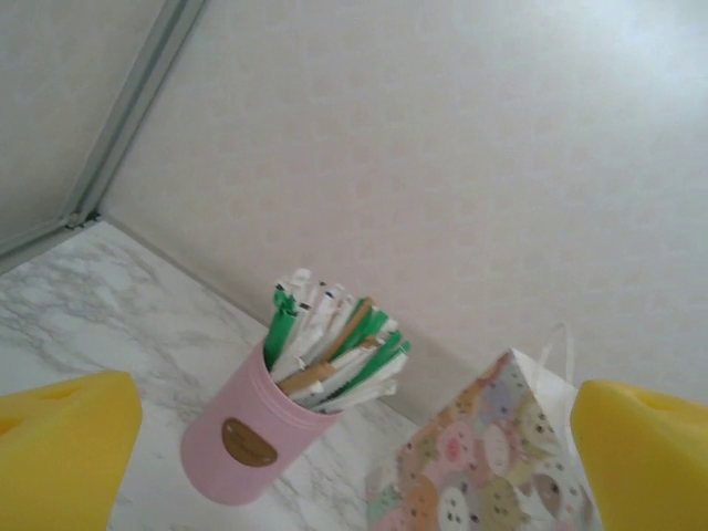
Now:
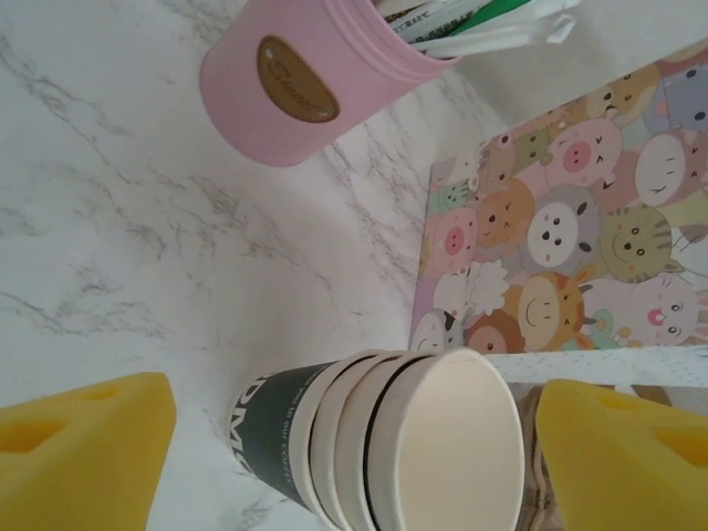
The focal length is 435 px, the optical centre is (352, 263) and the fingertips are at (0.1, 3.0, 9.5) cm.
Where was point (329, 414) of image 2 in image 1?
out of view
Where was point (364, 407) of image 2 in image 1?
out of view
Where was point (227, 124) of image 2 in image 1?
[201, 480]
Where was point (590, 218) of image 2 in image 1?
[471, 494]
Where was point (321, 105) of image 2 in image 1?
[265, 454]
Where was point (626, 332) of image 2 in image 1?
out of view
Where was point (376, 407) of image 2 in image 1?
out of view
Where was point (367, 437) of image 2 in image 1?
out of view
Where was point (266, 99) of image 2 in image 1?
[229, 457]
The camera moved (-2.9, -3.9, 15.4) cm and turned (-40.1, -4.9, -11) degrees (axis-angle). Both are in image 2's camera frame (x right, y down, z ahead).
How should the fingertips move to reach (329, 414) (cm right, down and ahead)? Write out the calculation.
Match in image 1: out of view, so can't triangulate
Depth by eye ≈ 17.9 cm
Right of the camera = (x - centre x) × depth / focal length = (329 - 352) × 17.9 / 435 = -0.9 cm
Down from the camera = (y - centre y) × depth / focal length = (414 - 263) × 17.9 / 435 = 6.2 cm
Offset = (right, down, depth) - fingertips = (-0.9, 6.2, 17.9) - (0.1, 3.0, 9.5) = (-1.0, 3.2, 8.4) cm
If I closed now, would that point be between the fingertips? no
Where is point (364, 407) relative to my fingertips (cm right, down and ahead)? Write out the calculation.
Match in image 1: out of view, so can't triangulate
Depth by eye ≈ 16.8 cm
Right of the camera = (x - centre x) × depth / focal length = (364 - 352) × 16.8 / 435 = 0.5 cm
Down from the camera = (y - centre y) × depth / focal length = (407 - 263) × 16.8 / 435 = 5.6 cm
Offset = (right, down, depth) - fingertips = (0.5, 5.6, 16.8) - (0.1, 3.0, 9.5) = (0.4, 2.6, 7.3) cm
If I closed now, would that point be between the fingertips? no
